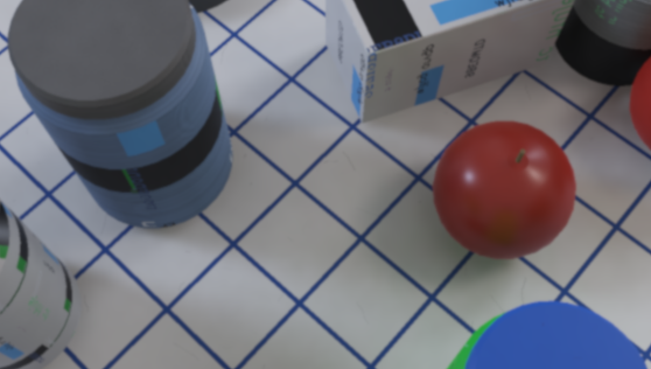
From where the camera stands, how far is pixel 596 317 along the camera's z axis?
265 mm

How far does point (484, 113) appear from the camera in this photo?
0.467 meters

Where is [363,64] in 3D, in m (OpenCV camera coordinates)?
(0.021, -0.067, 0.413)

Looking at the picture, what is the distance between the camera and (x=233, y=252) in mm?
427

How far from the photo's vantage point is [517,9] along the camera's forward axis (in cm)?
41.1

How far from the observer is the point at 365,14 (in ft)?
1.338

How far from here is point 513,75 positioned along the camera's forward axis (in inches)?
18.85

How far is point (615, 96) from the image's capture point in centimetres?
47.2

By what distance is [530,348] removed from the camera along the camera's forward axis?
260 millimetres

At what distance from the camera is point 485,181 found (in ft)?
1.226
